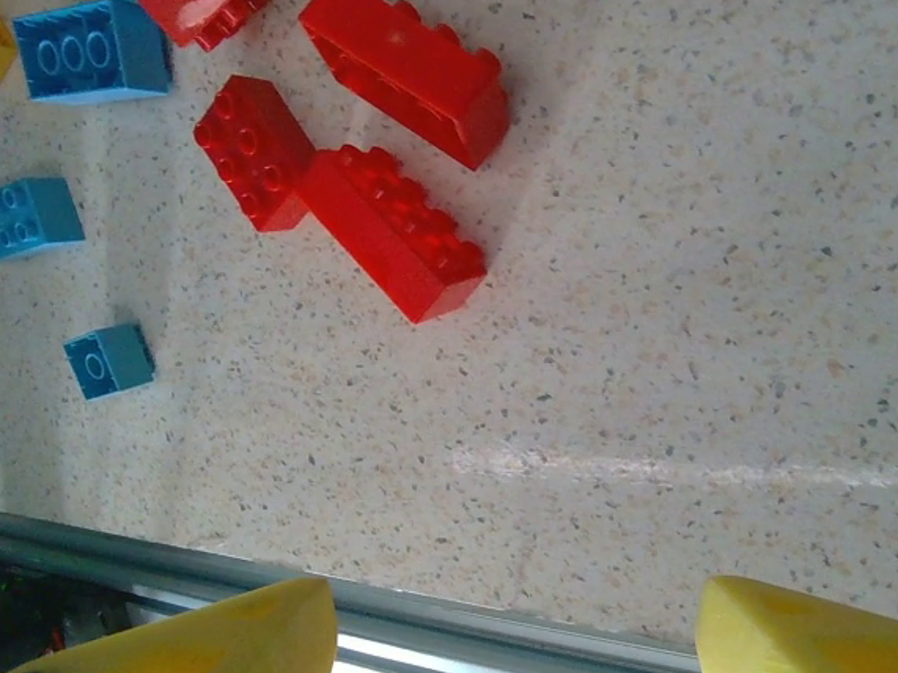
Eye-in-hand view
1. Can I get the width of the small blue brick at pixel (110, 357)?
Roughly 1.5 inches
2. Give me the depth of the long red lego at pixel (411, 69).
Roughly 7.0 inches
